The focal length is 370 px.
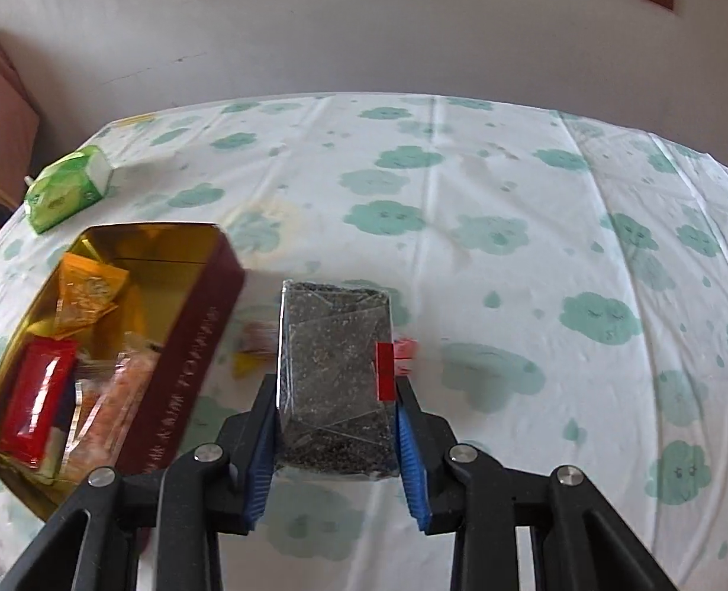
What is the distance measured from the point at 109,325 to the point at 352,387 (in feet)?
0.87

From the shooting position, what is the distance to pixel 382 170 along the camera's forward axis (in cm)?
35.1

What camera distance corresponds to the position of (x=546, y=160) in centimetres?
34.8

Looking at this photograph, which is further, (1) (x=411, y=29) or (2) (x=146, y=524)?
(1) (x=411, y=29)

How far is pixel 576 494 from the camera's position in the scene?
6.1 centimetres

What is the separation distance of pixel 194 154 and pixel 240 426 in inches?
17.73

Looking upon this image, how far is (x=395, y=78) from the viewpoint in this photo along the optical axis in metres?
1.01

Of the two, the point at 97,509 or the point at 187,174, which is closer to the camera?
the point at 97,509

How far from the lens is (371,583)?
0.14 m

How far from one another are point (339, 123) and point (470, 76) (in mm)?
784

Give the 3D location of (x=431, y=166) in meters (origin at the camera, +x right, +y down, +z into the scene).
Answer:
(0.070, -0.130, 0.348)

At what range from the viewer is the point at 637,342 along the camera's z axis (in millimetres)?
210

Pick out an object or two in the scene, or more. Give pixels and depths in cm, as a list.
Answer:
- worktop [519,210]: 30.0 cm
- toffee tin [187,380]: 20.6 cm
- dark seed packet [335,368]: 10.9 cm

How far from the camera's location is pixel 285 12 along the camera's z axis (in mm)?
892

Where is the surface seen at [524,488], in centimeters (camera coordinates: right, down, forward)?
(3.9, 4.5, 7.1)

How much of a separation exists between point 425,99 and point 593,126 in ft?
0.82

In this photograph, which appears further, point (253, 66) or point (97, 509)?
point (253, 66)

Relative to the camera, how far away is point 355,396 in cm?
10.6
